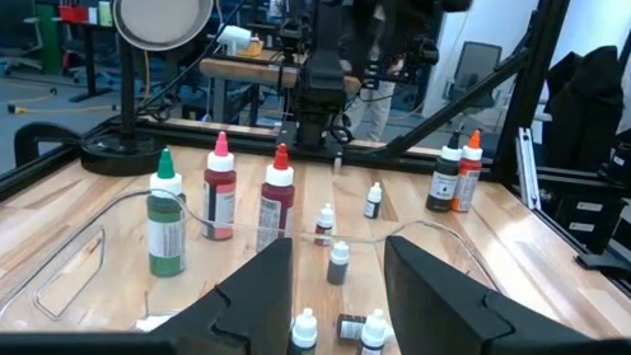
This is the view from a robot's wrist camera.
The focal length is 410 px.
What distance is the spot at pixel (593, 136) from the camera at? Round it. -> 2.1 metres
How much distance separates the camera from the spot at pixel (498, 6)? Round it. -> 4.3 metres
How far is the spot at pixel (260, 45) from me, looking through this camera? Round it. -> 2.2 metres
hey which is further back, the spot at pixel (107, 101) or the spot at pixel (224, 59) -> the spot at pixel (107, 101)
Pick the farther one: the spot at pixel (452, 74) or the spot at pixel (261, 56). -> the spot at pixel (452, 74)
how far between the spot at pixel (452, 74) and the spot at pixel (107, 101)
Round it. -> 3.6 metres
